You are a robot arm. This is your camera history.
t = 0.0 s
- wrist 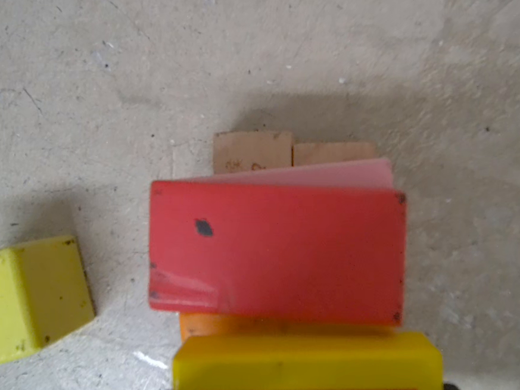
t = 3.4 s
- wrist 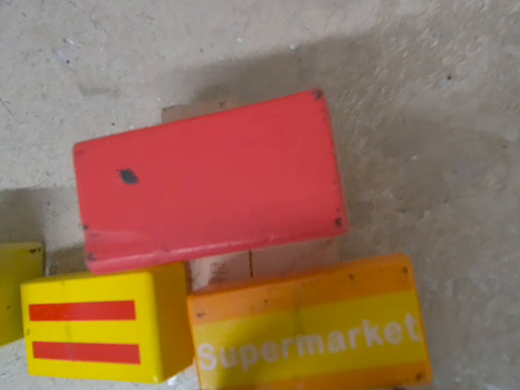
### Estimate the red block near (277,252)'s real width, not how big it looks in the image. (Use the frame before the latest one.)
2.9 cm

